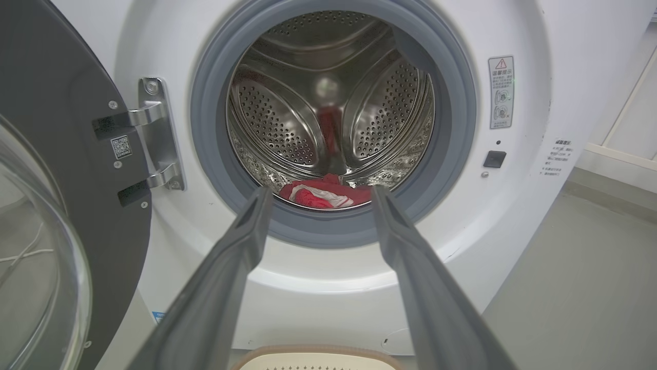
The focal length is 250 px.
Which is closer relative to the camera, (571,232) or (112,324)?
(112,324)

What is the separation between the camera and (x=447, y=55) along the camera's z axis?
258 millimetres

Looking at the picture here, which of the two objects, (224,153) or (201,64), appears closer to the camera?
(201,64)

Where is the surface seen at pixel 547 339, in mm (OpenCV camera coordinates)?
(547, 399, 595)

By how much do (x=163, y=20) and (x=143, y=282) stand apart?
395 mm

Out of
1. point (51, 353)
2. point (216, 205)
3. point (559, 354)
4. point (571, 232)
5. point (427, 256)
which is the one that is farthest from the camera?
point (571, 232)

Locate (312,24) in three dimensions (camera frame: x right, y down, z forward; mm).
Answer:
(-32, -345, 564)

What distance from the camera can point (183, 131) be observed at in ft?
0.999

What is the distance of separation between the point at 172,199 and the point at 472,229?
429mm

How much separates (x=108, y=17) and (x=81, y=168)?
0.145 meters

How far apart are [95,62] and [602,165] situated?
2071mm

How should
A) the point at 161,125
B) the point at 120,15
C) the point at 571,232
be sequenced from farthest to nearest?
the point at 571,232
the point at 161,125
the point at 120,15

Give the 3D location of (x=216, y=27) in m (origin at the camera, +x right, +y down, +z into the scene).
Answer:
(-0.111, -0.152, 0.251)

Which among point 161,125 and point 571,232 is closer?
point 161,125

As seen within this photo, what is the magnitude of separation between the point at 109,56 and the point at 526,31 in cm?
42.0

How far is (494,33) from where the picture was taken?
0.250 meters

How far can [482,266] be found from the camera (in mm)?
389

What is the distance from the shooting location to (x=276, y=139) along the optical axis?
0.717 metres

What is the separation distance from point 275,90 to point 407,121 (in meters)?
0.362

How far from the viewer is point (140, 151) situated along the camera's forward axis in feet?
0.867

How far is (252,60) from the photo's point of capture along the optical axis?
0.605 m

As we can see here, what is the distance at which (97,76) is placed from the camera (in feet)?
0.695

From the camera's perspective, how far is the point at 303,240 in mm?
388
